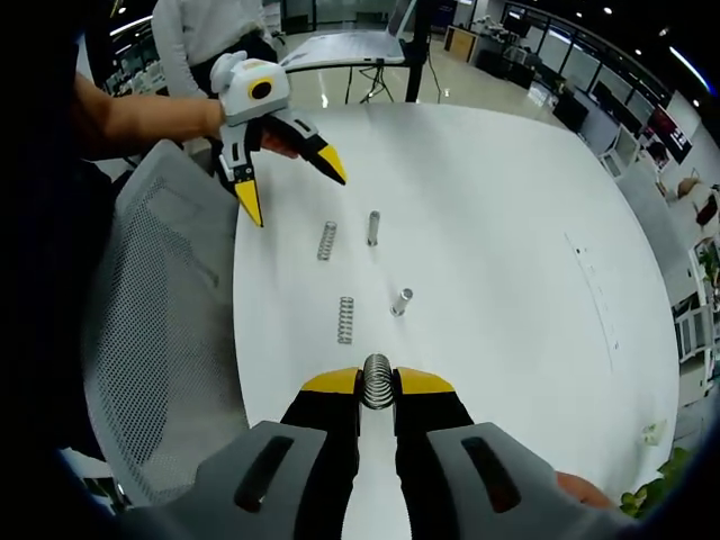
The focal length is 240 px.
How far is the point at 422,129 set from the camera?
1.486 ft

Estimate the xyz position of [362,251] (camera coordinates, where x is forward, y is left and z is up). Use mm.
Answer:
(308, 7, 19)

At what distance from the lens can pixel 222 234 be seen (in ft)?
1.062

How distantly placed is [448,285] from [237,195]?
263mm

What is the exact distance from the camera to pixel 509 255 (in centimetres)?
31.7

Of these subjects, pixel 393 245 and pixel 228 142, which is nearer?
pixel 228 142

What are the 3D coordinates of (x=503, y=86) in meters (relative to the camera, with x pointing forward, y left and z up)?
(2.782, -2.387, 3.185)

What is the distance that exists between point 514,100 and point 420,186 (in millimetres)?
3854

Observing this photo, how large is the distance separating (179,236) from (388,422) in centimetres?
34.2

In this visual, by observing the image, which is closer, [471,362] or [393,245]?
[471,362]

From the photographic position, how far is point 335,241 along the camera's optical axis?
313mm

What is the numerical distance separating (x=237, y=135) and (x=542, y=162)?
0.656 metres

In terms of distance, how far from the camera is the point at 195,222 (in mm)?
269

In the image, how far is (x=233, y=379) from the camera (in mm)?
256

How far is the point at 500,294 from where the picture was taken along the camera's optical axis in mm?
288

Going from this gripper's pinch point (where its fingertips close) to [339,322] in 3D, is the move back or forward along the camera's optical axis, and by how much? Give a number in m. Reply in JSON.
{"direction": "forward", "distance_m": 0.139}

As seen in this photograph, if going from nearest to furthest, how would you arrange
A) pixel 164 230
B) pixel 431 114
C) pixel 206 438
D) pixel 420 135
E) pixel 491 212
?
1. pixel 206 438
2. pixel 164 230
3. pixel 491 212
4. pixel 420 135
5. pixel 431 114

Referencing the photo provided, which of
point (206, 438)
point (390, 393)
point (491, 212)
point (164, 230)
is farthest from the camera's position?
point (491, 212)

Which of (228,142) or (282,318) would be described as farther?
(282,318)

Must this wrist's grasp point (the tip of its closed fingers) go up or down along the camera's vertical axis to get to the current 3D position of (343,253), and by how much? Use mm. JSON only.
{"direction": "up", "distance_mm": 78}

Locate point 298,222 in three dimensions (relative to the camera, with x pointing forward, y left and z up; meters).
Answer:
(0.326, 0.100, 0.063)

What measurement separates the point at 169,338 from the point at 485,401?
378 millimetres

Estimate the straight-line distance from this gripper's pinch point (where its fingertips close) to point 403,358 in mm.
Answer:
135

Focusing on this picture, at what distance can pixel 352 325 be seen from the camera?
0.264 meters

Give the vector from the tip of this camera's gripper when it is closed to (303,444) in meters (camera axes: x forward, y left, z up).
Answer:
(-0.077, 0.021, 0.014)

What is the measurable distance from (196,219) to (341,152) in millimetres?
275

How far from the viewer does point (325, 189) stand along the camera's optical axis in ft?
1.168
